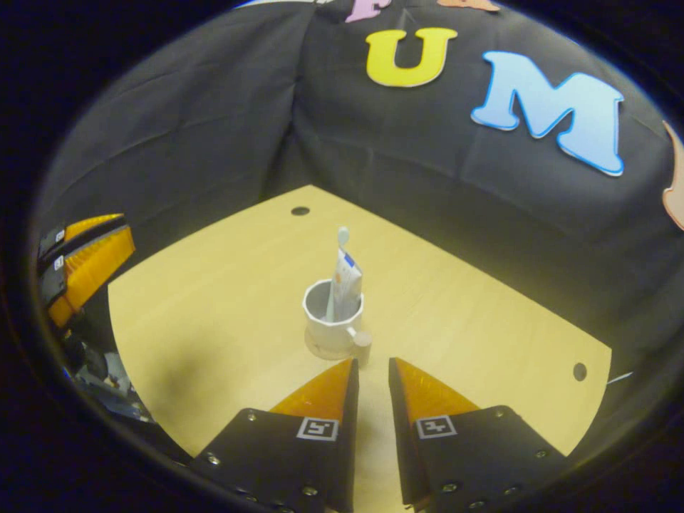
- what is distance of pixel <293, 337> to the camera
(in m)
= 0.351
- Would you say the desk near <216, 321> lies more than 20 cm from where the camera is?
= Yes
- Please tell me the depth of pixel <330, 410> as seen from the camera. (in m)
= 0.080
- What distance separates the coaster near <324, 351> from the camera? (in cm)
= 31.6
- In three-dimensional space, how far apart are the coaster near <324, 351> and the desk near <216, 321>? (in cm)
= 21.2
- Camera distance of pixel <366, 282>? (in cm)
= 44.8
